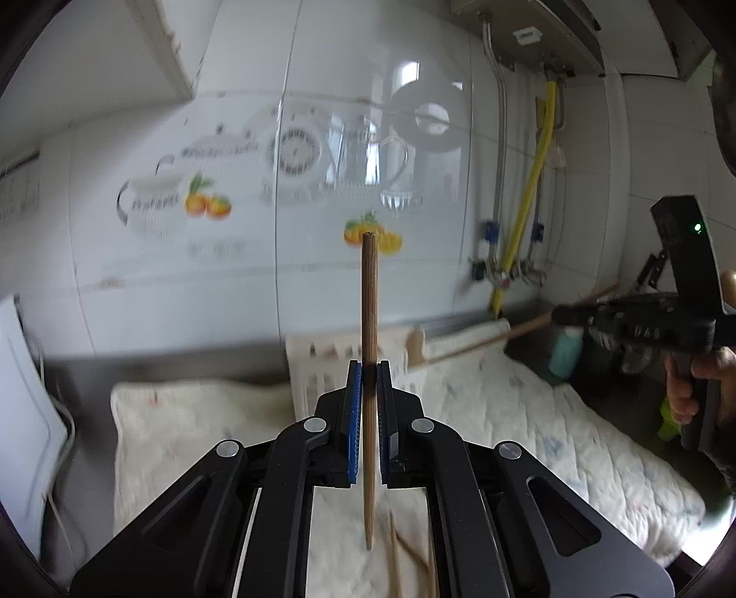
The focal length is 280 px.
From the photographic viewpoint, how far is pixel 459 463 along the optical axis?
58 mm

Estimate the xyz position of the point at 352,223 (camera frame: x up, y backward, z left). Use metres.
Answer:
(0.108, -0.407, 0.028)

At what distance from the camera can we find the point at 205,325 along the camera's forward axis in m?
0.360

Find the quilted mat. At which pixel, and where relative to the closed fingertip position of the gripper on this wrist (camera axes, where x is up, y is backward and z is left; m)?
(529, 414), offset (-0.174, -0.287, -0.283)

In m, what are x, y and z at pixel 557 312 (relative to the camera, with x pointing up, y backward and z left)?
(-0.013, -0.207, -0.161)

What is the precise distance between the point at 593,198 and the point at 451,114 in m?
0.407

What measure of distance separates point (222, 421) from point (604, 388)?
75.3 cm

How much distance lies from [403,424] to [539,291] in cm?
75.0

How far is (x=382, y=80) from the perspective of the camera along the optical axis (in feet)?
1.123

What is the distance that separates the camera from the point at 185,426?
0.329 metres

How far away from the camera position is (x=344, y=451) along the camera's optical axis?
6.7cm

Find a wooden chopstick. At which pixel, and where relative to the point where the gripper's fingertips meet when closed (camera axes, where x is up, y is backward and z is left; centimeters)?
(369,322), offset (2.4, 0.4, 0.0)

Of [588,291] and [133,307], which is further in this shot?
[588,291]

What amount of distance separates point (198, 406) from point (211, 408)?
0.021m

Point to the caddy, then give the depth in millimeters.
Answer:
[322, 364], 325 millimeters

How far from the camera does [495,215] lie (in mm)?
477

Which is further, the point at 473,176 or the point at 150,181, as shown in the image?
the point at 473,176

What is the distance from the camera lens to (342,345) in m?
0.389

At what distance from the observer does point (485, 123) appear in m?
0.442

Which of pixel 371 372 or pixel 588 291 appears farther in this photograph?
pixel 588 291
